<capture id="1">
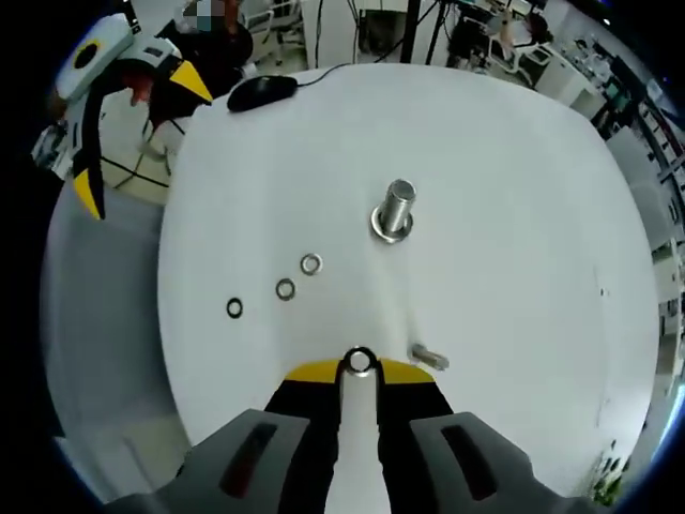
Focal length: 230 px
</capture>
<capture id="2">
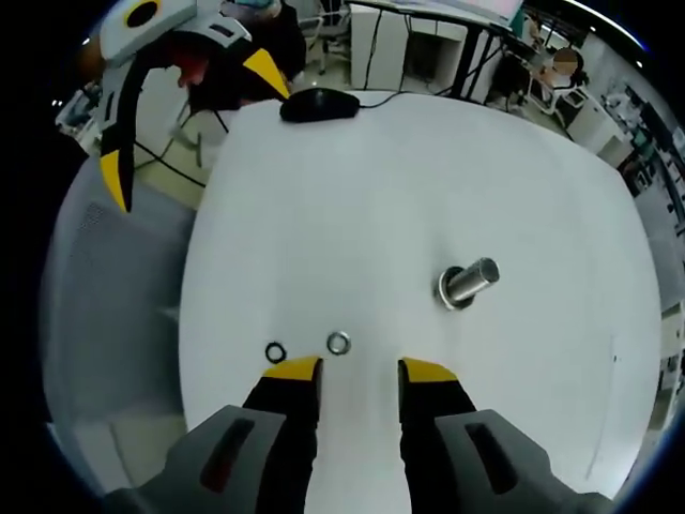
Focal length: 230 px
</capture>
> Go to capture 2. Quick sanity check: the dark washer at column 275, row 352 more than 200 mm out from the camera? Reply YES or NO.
NO
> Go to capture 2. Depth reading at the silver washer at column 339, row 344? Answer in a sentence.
It's roughly 170 mm from the lens.
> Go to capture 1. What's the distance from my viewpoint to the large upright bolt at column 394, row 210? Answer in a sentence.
The camera is 150 mm from the large upright bolt at column 394, row 210.
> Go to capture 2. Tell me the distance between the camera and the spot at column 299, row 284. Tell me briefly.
187 mm or so.
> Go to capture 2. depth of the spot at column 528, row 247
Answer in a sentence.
The depth is 197 mm.
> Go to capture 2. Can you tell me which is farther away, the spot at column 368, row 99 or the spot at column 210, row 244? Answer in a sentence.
The spot at column 368, row 99 is further away.
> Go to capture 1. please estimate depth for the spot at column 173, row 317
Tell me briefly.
179 mm from the camera.
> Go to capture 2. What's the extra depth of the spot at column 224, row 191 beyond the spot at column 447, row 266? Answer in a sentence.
I'd say 34 mm.
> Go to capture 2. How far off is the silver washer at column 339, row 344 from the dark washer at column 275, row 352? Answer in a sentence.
It's about 53 mm.
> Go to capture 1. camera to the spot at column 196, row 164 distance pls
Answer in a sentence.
That's 230 mm.
